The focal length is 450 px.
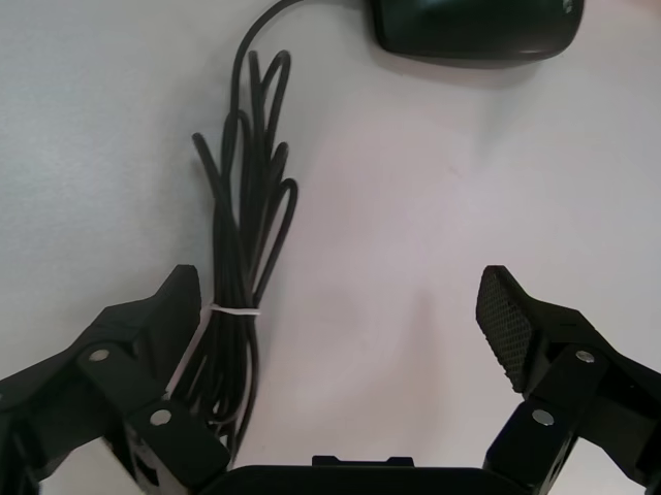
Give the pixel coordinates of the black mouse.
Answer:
(478, 26)

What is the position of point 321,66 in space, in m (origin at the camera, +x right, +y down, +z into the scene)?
(-0.005, -0.091, 0.225)

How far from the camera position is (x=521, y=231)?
10.51 inches

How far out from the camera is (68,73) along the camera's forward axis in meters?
0.18

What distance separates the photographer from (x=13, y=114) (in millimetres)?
173

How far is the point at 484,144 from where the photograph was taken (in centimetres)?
25.8

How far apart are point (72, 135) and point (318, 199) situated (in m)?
0.11

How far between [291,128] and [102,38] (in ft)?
0.29

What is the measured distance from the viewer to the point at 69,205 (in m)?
0.18

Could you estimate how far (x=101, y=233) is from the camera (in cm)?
18.4

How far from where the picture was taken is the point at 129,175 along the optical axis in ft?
0.62

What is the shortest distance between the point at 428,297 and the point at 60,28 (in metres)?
0.21

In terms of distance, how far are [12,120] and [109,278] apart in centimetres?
7.3

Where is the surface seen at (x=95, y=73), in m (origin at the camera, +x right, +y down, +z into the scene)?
(-0.098, -0.072, 0.183)

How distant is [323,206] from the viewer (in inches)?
8.92
